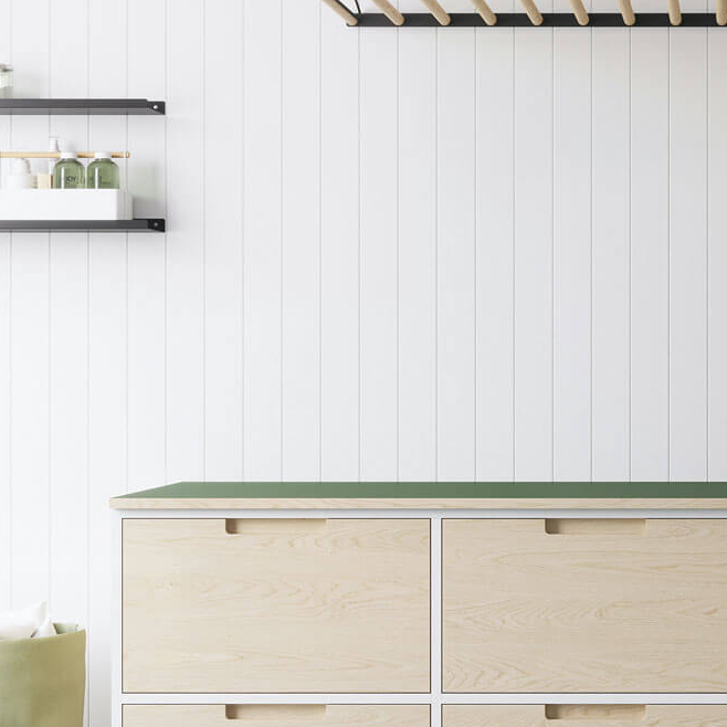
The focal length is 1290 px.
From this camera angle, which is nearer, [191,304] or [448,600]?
[448,600]

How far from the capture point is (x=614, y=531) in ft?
8.54

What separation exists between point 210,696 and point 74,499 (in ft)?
2.36

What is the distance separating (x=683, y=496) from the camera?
260 cm

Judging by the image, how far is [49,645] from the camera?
2.83 metres

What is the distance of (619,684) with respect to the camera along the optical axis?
8.46ft

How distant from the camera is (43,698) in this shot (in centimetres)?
281

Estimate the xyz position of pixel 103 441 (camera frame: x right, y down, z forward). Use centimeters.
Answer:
(-62, 19, 315)

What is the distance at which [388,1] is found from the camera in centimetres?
291

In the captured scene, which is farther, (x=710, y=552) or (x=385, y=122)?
(x=385, y=122)

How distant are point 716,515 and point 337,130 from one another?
1.28 metres

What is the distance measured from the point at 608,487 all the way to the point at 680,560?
0.29 m

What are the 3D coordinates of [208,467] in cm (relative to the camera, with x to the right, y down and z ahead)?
(-37, 25, 312)

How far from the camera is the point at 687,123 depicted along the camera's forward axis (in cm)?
301

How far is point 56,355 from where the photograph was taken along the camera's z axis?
125 inches

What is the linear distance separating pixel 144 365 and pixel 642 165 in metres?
1.28

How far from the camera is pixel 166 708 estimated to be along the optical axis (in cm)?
266

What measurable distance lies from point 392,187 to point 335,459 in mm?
664

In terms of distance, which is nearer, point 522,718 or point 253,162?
point 522,718

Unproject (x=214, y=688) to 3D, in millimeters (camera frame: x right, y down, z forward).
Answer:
(-301, 663, 2654)

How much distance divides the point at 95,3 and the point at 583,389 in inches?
58.8
